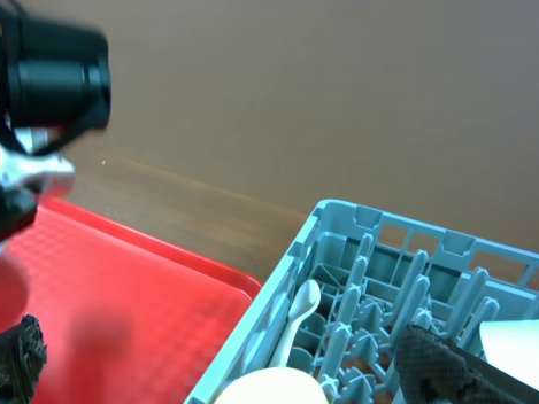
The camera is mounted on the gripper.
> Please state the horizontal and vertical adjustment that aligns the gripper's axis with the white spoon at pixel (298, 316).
7.1 cm right, 16.3 cm down.
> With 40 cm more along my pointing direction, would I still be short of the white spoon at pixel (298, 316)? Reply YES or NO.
NO.
